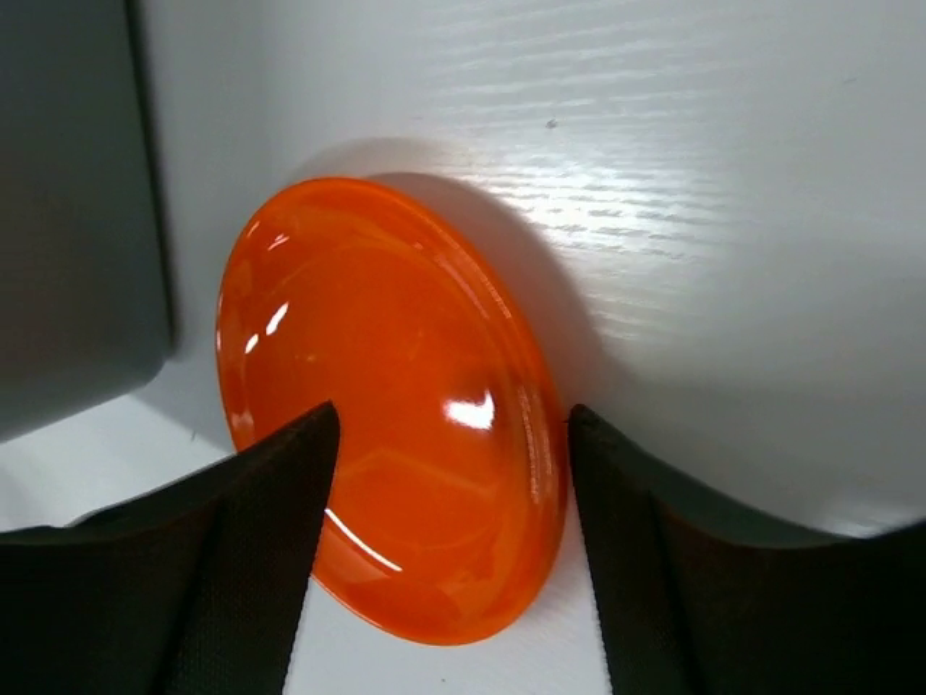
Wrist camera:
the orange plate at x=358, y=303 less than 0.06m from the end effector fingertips yes
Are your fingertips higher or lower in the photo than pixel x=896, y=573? higher
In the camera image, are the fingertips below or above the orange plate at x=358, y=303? below
